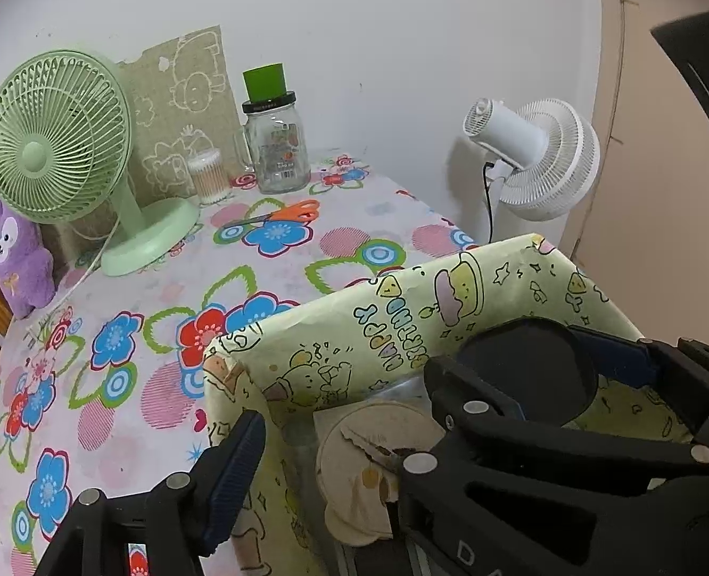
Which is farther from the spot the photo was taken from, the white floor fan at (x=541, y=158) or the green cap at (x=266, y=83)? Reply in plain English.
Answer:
Of the two, the white floor fan at (x=541, y=158) and the green cap at (x=266, y=83), the farther is the white floor fan.
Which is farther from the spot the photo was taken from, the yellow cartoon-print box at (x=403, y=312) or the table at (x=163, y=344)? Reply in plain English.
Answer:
Of the two, the yellow cartoon-print box at (x=403, y=312) and the table at (x=163, y=344), the farther is the table.
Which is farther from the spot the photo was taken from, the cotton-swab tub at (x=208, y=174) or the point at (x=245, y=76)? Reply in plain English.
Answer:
Of the two, the cotton-swab tub at (x=208, y=174) and the point at (x=245, y=76), the farther is the cotton-swab tub at (x=208, y=174).
